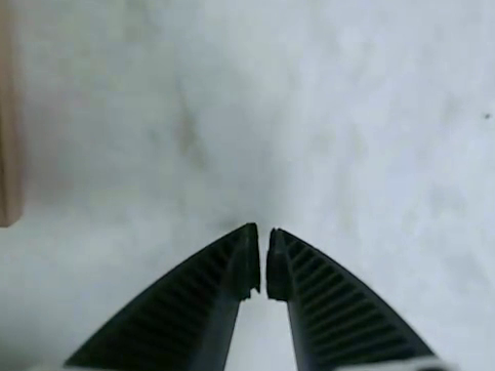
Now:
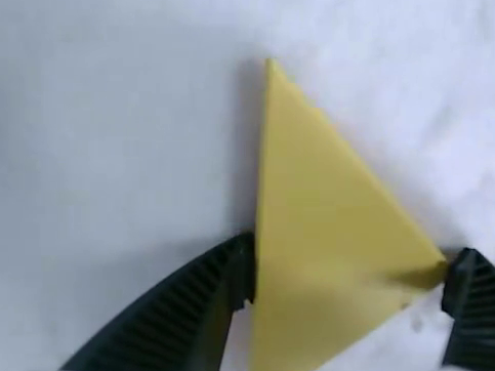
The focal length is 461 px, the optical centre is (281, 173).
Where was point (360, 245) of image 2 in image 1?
out of view
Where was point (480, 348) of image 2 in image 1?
on the gripper
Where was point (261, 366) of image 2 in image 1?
out of view
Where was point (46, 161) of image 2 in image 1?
out of view
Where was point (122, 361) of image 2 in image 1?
on the gripper
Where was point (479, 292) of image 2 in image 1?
on the gripper
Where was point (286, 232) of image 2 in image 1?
out of view
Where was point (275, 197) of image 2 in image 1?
out of view
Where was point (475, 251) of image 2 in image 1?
on the gripper
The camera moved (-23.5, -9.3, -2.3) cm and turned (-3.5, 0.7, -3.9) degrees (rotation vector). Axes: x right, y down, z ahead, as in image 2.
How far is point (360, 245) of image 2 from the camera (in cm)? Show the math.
Match in image 1: out of view, so can't triangulate
Estimated depth ≈ 11.7 cm
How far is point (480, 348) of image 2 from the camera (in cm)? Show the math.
Match in image 1: it moves with the camera, so can't triangulate
Estimated depth ≈ 8.8 cm
